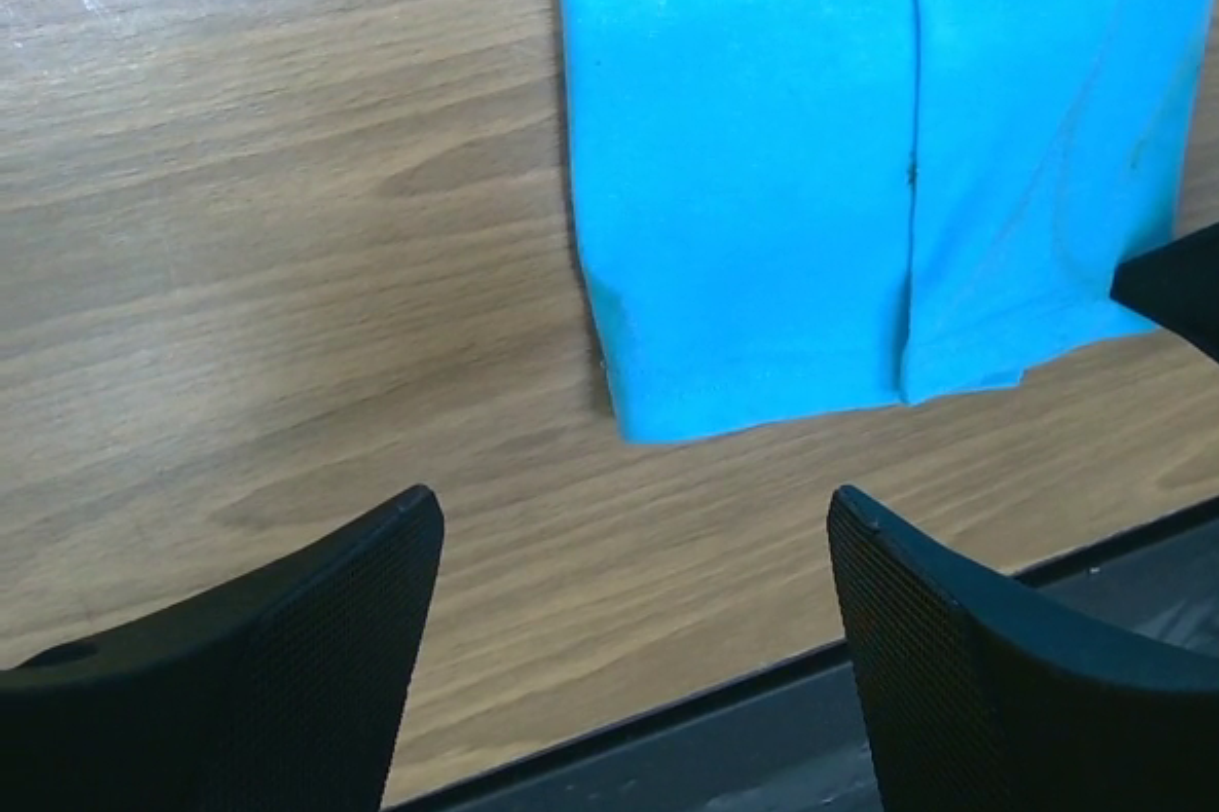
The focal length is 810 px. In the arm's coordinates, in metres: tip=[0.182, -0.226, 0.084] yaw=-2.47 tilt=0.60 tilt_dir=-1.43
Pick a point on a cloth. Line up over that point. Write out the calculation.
Cloth: pixel (878, 132)
Where the gripper would land: (550, 383)
Gap right in the image ≈ 0.091 m
Gap up in the image ≈ 0.062 m
Image right, in the arm's axes = (cos(yaw), sin(yaw)) = (cos(-2.47), sin(-2.47)) = (-0.783, -0.622)
Image up, in the arm's axes = (-sin(yaw), cos(yaw)) = (0.622, -0.783)
Move = gap right × image right + gap up × image up = 0.091 × (-0.783, -0.622) + 0.062 × (0.622, -0.783) = (-0.033, -0.105) m
Target = tip + move = (0.182, -0.226) + (-0.033, -0.105) = (0.149, -0.331) m
Length of the move = √((-0.033)² + (-0.105)²) = 0.110 m
Already lined up (within 0.02 m)? 0.110 ≥ 0.02, so no
